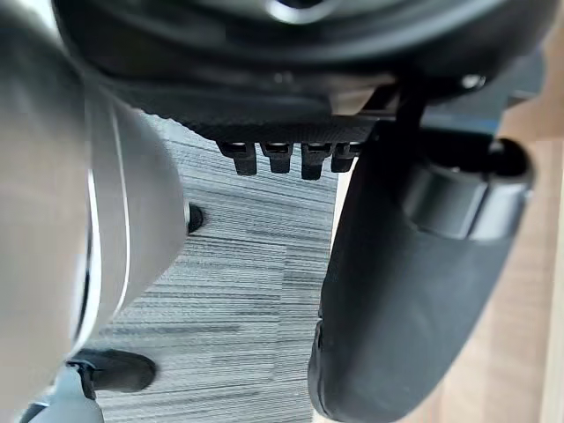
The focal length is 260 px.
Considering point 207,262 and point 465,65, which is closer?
point 465,65

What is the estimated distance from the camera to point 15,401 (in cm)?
7.3

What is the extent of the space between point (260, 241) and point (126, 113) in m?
0.513

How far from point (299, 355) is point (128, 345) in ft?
1.239

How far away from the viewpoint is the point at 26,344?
72 mm

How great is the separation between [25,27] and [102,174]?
4.6 cm

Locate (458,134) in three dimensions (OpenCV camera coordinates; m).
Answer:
(0.029, -0.016, 0.047)

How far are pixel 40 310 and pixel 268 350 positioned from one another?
0.619 m

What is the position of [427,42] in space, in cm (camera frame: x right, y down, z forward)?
(2.0, -2.8, 4.1)

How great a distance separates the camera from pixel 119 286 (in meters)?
0.117

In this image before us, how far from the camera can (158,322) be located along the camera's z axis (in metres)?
0.532

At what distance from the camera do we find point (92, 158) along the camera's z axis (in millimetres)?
92

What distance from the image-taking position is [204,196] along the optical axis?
56.5 cm

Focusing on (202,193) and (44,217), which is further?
(202,193)

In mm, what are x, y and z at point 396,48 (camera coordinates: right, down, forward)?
(16, -27, 41)

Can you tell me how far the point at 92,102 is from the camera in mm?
91

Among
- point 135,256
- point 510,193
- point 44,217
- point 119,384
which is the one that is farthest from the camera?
point 119,384

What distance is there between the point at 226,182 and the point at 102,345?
39.4 cm

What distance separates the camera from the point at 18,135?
6.4 centimetres

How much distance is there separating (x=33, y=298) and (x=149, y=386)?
0.589m

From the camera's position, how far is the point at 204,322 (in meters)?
0.569

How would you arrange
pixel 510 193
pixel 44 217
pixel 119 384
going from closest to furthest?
pixel 510 193 → pixel 44 217 → pixel 119 384

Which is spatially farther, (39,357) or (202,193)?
(202,193)
